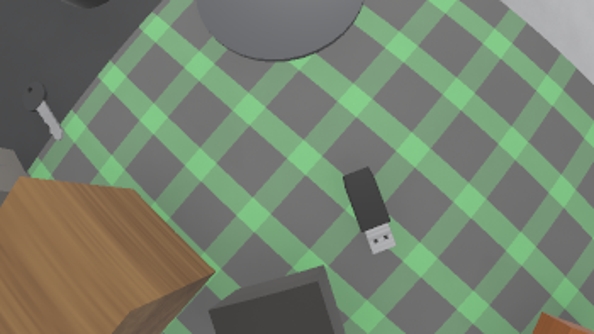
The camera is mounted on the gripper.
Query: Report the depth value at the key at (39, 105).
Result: 0.230 m
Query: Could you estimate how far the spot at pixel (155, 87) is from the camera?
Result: 0.224 m
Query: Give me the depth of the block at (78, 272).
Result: 0.123 m
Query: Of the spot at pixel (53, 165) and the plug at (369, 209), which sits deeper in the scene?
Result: the spot at pixel (53, 165)
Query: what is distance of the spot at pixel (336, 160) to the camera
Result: 0.208 m
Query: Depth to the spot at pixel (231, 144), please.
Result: 0.215 m
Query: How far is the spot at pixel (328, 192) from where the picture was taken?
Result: 0.207 m
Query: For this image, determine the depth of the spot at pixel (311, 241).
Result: 0.206 m
